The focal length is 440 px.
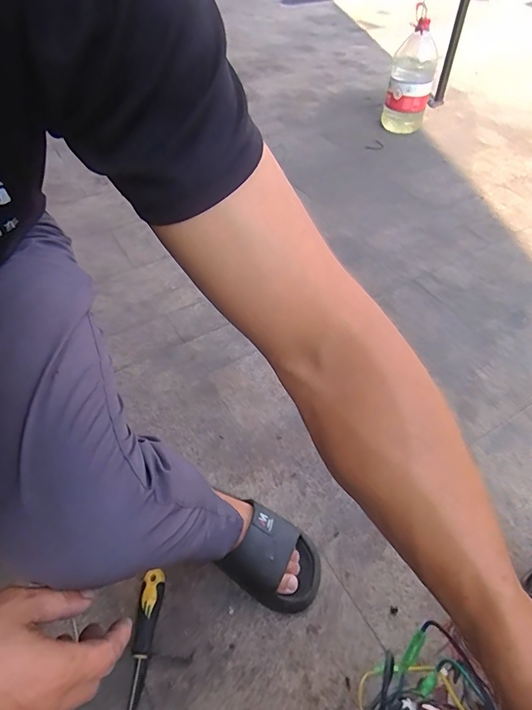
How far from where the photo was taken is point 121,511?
0.996ft

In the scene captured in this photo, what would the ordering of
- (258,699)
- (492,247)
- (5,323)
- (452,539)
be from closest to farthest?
(452,539) < (5,323) < (258,699) < (492,247)

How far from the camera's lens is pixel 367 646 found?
61.4 cm

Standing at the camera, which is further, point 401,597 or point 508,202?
point 508,202

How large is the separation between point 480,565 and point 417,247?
115.6cm

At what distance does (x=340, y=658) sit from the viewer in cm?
60.3

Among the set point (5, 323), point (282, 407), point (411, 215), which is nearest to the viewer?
point (5, 323)

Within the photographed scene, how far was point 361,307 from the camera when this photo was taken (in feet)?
0.831

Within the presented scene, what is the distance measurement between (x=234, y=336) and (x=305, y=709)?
64.7 centimetres

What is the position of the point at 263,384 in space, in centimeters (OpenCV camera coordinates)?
(-0.5, 6.0, 89.9)

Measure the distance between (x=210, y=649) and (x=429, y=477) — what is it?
1.704 feet

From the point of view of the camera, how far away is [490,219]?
1.305 metres

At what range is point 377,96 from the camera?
178.6 centimetres

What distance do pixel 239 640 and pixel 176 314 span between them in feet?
2.170

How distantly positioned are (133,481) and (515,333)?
96.3 centimetres

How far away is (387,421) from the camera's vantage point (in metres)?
0.246

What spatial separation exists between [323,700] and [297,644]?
0.068m

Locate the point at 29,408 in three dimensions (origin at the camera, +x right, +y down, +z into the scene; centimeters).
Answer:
(-17.3, 3.9, 32.1)

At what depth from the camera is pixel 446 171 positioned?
4.787ft

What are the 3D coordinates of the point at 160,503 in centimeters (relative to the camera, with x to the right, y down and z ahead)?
(-8.2, 11.5, 34.1)

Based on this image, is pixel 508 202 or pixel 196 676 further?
pixel 508 202

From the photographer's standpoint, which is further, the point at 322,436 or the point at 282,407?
the point at 282,407

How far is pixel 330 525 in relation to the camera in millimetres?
718
